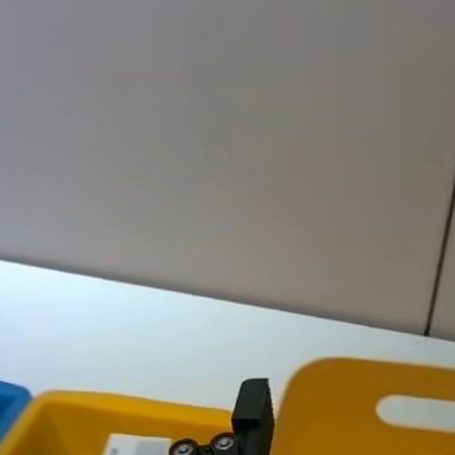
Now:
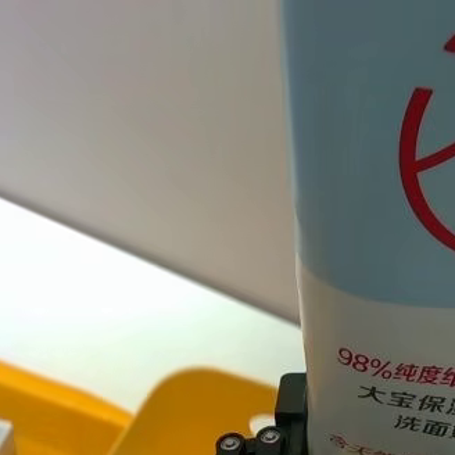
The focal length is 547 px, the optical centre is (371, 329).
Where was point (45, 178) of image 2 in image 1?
[124, 248]
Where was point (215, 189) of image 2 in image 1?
[282, 214]
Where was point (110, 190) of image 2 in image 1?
[184, 244]
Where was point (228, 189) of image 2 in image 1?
[294, 211]
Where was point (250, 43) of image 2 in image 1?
[296, 68]
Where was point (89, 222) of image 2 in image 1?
[169, 280]
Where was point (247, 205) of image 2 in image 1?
[314, 222]
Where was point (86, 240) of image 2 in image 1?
[170, 296]
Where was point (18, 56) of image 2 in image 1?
[91, 141]
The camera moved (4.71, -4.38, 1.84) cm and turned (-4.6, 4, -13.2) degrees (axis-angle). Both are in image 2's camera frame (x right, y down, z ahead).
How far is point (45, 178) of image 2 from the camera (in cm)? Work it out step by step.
Match in image 1: (124, 248)
Lens distortion: too large to triangulate
Estimated depth ≈ 51.1 cm
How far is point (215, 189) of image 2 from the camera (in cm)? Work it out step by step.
Match in image 1: (282, 214)
Lens distortion: small
Without the rotation = (282, 214) rotated by (4.6, -4, 13.2) degrees = (275, 143)
Shift in x = 275 − 215 = 60 px
Pixels from centre = 275 − 371 = -96 px
Depth = (focal length × move right − pixels from centre × move ahead) ÷ shift = (547 × 4.71 − (-96) × 1.84) ÷ 60 = (2576.37 − (-176.64)) ÷ 60 = 2753.01 ÷ 60 = 45.9 cm
